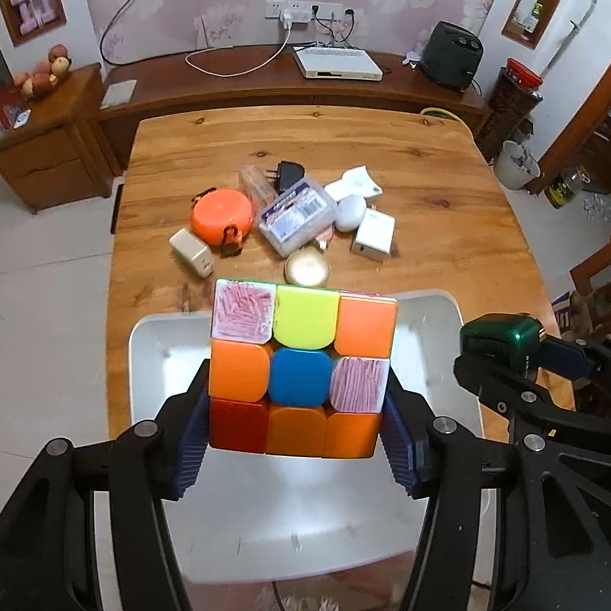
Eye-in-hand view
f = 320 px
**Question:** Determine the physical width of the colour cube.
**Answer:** ~5.1 cm.

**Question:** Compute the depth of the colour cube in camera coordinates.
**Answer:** ~8.7 cm.

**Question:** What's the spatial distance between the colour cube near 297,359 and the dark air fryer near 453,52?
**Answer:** ~149.7 cm.

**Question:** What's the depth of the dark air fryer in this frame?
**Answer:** ~96.0 cm.

